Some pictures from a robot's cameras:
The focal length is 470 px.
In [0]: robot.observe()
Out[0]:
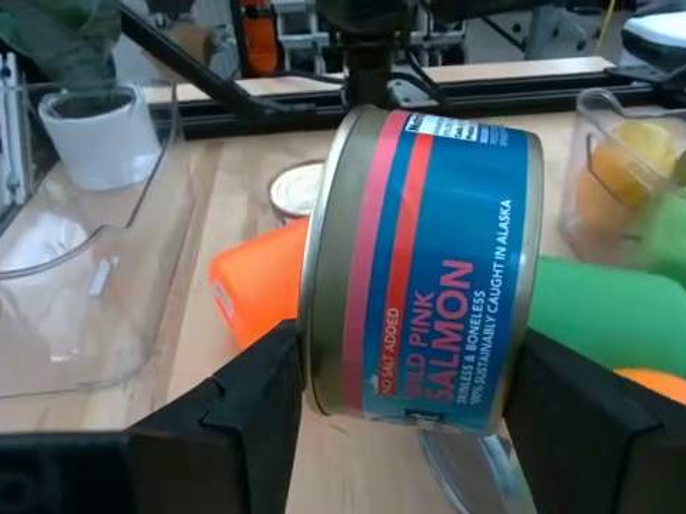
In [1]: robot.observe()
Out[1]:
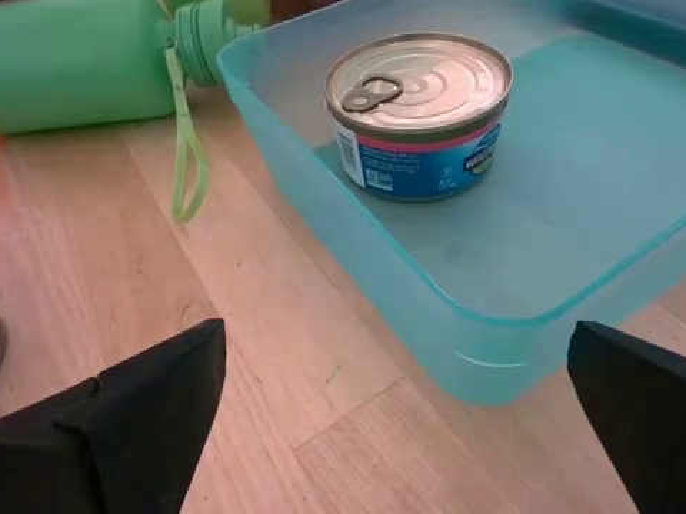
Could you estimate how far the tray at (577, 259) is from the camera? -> Approx. 7.5 inches
